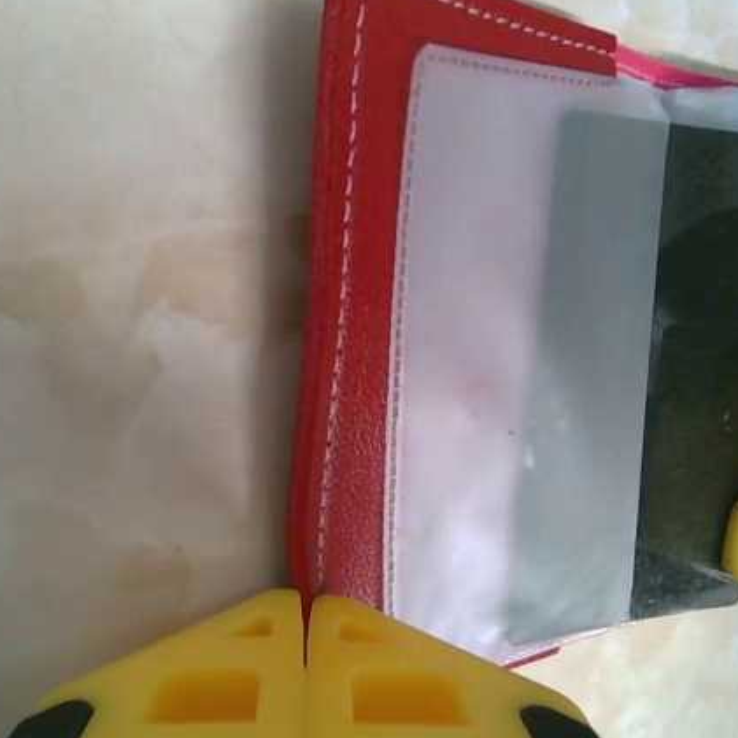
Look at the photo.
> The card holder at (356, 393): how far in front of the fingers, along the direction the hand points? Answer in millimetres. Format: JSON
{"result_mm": 9}
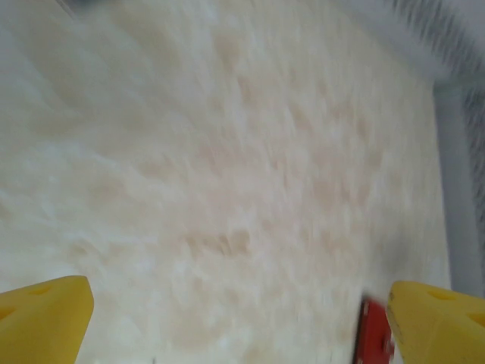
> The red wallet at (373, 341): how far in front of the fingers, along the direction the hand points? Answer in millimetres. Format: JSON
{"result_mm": 207}
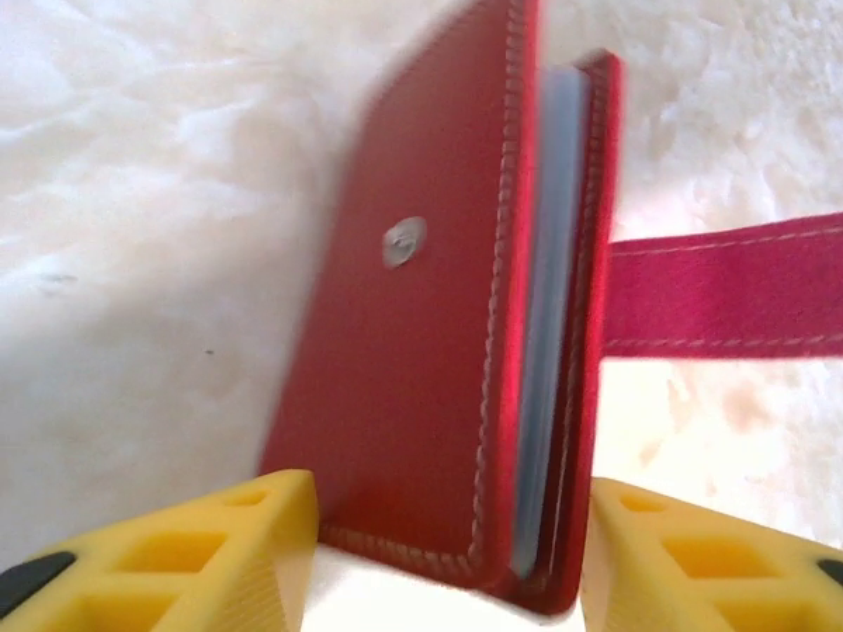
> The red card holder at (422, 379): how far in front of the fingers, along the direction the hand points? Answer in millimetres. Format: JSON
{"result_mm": 5}
